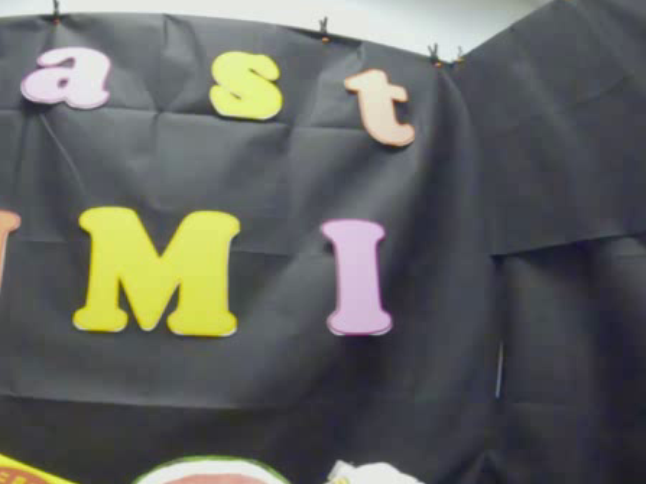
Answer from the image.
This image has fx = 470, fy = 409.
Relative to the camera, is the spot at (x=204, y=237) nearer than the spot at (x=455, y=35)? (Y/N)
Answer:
Y.
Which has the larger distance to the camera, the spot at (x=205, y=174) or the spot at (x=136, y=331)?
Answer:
spot at (x=205, y=174)
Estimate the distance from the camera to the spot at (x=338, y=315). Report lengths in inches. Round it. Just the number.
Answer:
43
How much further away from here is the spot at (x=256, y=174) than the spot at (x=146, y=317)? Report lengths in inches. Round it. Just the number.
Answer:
8
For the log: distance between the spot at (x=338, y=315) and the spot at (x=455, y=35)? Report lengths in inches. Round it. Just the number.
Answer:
54
